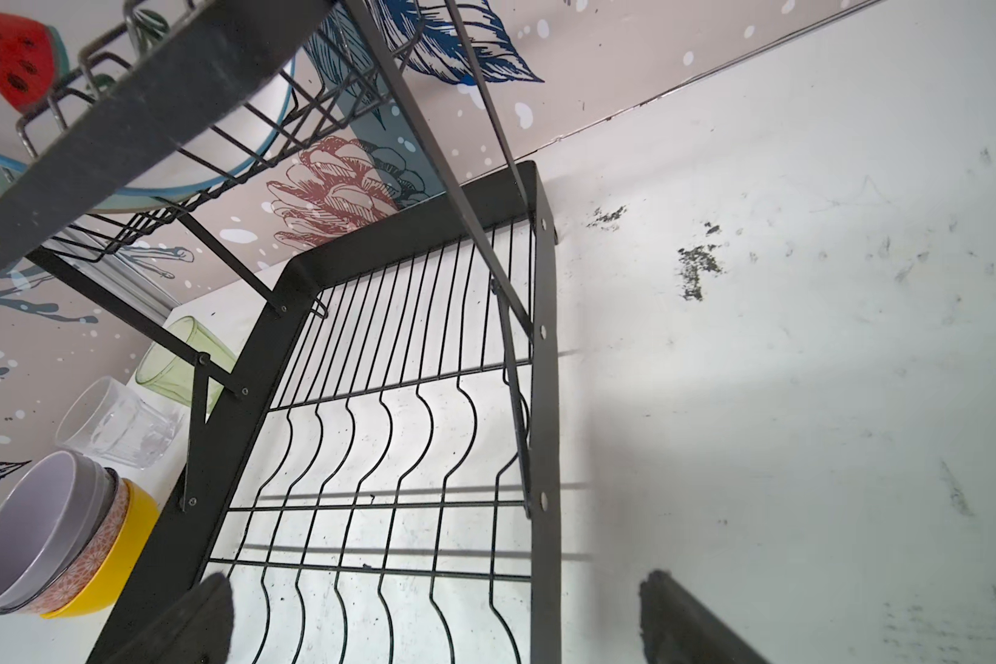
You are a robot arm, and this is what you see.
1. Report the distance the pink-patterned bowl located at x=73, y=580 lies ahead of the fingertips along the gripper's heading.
Roughly 15.3 centimeters
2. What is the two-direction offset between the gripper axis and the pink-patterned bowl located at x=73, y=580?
28.3 centimeters to the left / 20.2 centimeters down
